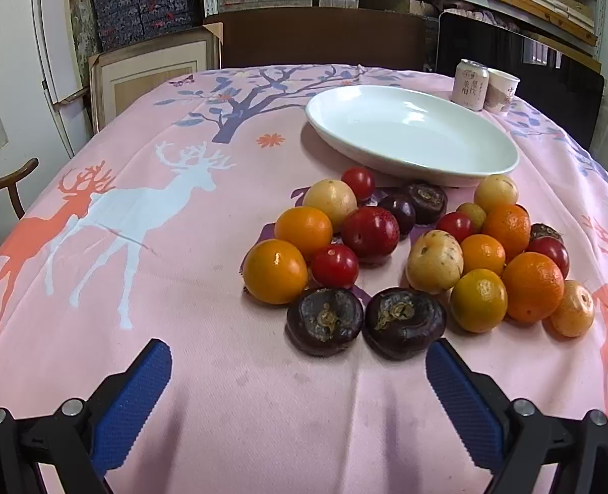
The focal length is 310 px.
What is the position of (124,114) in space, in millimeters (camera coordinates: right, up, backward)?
(-307, 232, -436)

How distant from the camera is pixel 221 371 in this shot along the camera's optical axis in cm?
15.4

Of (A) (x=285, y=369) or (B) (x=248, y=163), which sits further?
(B) (x=248, y=163)

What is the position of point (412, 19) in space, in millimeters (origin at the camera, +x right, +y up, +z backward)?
(442, 920, -950)

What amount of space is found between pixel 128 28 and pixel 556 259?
5.495 feet

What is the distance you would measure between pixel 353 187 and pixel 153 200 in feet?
0.585

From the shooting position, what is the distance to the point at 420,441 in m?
0.125

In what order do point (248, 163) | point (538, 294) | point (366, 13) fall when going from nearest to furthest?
point (538, 294)
point (248, 163)
point (366, 13)

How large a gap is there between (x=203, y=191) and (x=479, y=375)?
259mm

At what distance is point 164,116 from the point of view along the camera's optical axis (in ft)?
1.363

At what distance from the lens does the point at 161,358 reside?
0.102m

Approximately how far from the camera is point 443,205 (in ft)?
0.788

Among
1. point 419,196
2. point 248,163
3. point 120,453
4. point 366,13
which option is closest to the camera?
point 120,453

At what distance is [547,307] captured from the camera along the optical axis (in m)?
0.149

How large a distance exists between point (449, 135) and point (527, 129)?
0.235 m

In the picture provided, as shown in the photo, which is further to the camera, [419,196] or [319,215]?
[419,196]

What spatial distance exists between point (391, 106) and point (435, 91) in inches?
8.74

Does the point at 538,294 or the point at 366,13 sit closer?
the point at 538,294

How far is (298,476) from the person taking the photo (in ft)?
0.377

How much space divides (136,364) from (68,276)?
6.54 inches

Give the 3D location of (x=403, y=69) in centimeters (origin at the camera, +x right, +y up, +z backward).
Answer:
(41.6, 74.1, -109.3)

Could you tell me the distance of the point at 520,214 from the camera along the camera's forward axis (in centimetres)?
19.5

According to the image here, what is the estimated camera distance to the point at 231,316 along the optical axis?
181 millimetres
